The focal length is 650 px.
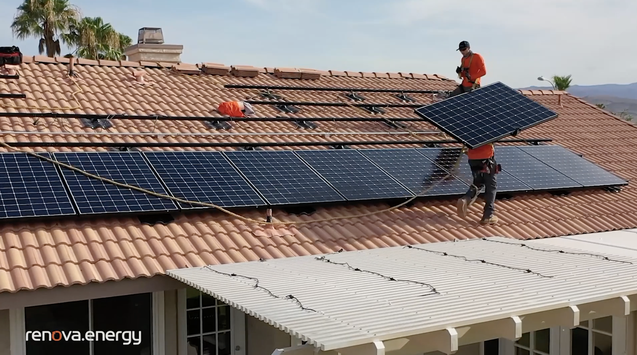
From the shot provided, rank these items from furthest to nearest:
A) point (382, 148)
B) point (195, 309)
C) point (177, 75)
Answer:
point (177, 75)
point (382, 148)
point (195, 309)

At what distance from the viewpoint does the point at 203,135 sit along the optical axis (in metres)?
12.1

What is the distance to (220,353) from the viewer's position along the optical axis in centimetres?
953

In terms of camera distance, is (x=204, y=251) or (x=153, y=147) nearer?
(x=204, y=251)

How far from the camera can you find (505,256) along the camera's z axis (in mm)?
9039

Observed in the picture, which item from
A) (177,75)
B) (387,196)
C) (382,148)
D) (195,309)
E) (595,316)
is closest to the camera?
(595,316)

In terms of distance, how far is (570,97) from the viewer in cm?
2172

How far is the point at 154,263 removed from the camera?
27.1 ft

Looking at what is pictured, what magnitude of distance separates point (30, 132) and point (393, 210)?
623 cm

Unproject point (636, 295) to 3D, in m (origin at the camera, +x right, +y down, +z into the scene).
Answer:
(3.88, 1.44, 7.91)

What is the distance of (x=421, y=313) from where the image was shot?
640 cm

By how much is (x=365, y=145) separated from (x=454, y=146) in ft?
7.01

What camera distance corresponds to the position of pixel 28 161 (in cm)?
961

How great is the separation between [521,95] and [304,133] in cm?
497

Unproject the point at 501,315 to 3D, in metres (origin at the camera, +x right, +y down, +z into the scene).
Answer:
(1.85, 1.40, 6.55)

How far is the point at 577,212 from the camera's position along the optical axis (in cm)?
1245

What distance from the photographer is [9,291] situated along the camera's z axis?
23.5 feet

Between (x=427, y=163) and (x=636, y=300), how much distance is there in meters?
5.38

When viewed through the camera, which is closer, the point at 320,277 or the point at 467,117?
the point at 320,277

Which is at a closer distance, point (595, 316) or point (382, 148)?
point (595, 316)

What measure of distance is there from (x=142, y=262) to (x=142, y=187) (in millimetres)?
1708

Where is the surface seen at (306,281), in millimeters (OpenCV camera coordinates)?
(-144, 1214, 7566)

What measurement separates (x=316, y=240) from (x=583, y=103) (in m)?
14.7
